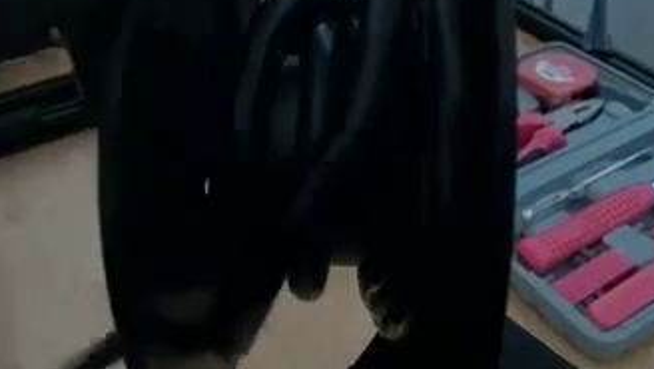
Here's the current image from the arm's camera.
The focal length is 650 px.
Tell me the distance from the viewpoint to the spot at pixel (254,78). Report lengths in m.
0.091 m
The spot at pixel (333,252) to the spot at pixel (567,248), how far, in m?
0.310 m
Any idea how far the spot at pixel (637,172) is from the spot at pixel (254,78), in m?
0.389 m
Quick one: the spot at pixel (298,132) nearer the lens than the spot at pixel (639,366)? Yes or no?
yes
